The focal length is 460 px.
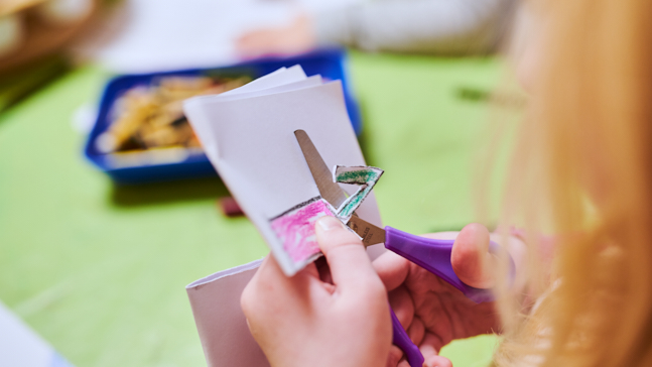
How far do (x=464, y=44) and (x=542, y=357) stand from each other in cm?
57

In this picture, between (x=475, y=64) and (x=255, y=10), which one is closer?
(x=475, y=64)

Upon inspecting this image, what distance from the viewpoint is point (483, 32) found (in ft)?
2.40

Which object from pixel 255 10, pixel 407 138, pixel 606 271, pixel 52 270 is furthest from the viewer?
pixel 255 10

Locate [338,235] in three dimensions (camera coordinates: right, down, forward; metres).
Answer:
(0.01, 0.03, 0.26)

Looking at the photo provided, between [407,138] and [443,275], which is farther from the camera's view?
[407,138]

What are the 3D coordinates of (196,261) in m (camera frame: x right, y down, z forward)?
(-0.14, 0.08, 0.48)

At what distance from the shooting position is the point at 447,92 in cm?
66

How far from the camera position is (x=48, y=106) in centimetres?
71

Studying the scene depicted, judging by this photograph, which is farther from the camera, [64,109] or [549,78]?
[64,109]

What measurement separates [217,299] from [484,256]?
0.17 m

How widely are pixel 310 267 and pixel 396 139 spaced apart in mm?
367

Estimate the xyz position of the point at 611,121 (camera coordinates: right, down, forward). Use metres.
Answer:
(0.13, -0.03, 0.21)

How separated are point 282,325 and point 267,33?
2.17 feet

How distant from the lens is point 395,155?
58cm

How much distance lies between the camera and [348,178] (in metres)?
0.29

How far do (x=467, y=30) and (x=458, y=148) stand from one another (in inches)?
10.6

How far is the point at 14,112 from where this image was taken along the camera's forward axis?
2.31 feet

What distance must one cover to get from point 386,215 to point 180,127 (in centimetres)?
30

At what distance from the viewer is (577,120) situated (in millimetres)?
216

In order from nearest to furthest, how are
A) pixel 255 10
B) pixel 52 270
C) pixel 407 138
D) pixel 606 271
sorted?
pixel 606 271, pixel 52 270, pixel 407 138, pixel 255 10

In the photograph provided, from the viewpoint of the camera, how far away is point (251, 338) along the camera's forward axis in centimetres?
30

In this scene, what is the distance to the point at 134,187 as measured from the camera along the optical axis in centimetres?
57
